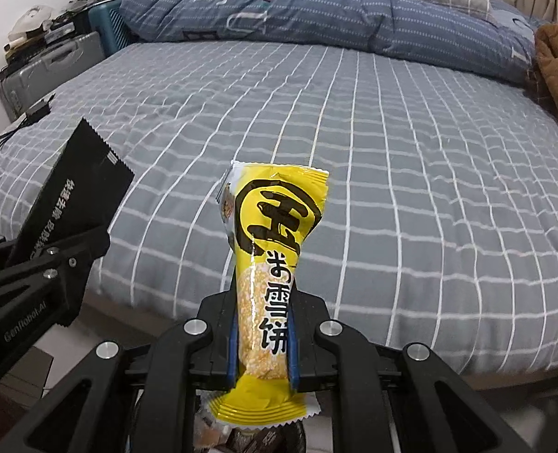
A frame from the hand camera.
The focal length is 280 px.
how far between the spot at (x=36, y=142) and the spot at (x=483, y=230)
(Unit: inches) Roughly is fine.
30 inches
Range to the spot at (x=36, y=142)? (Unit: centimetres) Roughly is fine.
40 centimetres
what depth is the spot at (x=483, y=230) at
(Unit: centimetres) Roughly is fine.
26 centimetres
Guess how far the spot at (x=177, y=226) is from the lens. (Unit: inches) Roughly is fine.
11 inches
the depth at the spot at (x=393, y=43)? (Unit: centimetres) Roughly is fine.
68 centimetres
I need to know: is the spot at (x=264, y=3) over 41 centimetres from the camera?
yes
